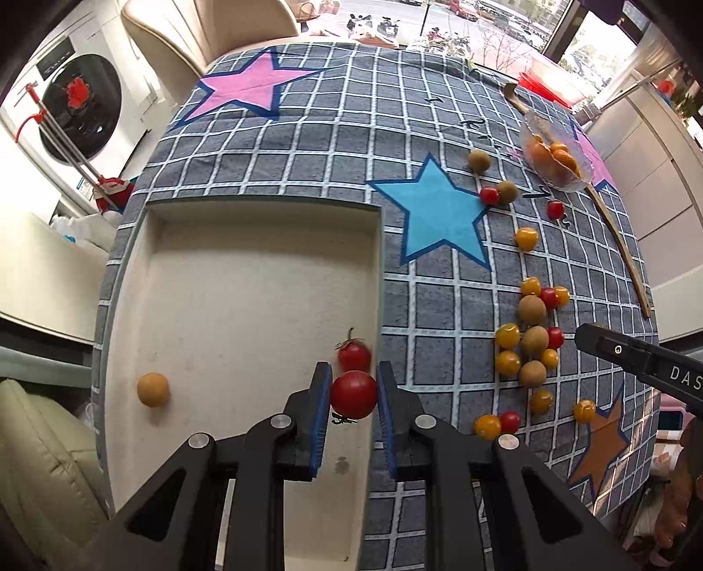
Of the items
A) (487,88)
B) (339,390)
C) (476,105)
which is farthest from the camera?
(487,88)

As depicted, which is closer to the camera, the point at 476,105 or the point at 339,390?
the point at 339,390

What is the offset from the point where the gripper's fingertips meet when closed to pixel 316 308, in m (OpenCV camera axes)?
(-0.028, -0.028, 0.070)

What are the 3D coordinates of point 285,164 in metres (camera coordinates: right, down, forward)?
(-0.067, -0.134, 0.239)

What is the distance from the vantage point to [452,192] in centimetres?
24.6

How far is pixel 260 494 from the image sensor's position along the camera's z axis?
0.046 m

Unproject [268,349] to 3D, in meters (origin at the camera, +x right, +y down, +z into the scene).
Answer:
(-0.062, 0.036, 0.189)

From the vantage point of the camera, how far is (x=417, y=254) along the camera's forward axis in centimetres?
22.2

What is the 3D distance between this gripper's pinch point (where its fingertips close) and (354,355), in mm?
45

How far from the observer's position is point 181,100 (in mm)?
1030

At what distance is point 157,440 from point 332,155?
309 mm

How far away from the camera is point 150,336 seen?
0.594 ft

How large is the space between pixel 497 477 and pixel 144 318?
0.259 meters

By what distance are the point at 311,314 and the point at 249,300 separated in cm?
4.9

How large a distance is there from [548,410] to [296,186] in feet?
1.000

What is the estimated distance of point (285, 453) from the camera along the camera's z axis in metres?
0.067

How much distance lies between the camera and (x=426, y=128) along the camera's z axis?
270 mm

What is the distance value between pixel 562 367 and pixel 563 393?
0.087 ft

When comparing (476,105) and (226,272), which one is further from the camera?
(476,105)

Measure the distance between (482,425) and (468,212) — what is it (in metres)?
0.194

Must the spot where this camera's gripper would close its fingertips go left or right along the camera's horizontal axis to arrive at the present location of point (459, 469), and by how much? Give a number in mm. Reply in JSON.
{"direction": "right", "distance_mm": 26}

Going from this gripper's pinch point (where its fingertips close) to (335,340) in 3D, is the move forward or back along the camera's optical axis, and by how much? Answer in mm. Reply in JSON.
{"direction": "forward", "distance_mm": 65}

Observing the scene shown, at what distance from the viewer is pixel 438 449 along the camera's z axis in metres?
0.062

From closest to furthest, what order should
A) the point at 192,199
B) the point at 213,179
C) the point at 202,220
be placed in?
1. the point at 192,199
2. the point at 202,220
3. the point at 213,179

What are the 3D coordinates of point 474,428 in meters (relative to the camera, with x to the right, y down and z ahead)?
(0.096, 0.102, 0.182)

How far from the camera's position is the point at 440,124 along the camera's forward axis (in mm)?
275

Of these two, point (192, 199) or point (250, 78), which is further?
point (250, 78)
